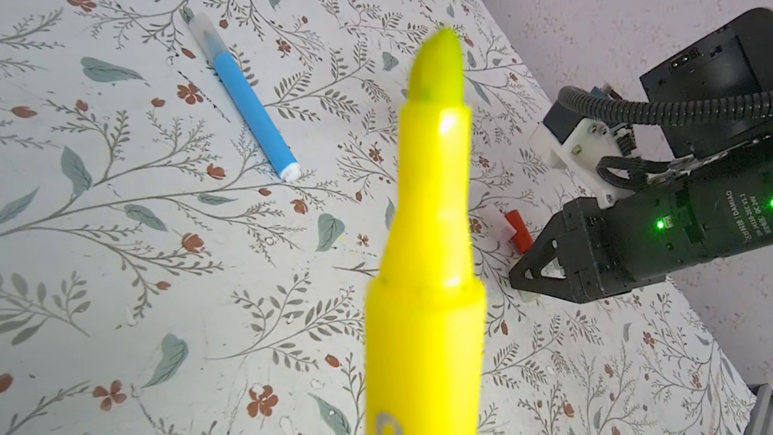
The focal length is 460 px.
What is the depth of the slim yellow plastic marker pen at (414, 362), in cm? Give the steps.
Real size ≈ 1.4 cm
Opposite edges: (365, 362), (480, 362)
Size in the image = 480 - 365 = 115 px
Depth = focal length · real size / size in the image = 460 · 1.4 / 115 = 5.6 cm
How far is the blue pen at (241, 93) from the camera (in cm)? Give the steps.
Real size ≈ 14.5 cm
Opposite edges: (193, 13), (294, 180)
Size in the image = √((294 - 193)² + (180 - 13)²) = 195 px
Depth = focal length · real size / size in the image = 460 · 14.5 / 195 = 34.2 cm
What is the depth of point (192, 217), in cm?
27.4
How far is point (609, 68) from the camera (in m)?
0.643
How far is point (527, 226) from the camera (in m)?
0.469
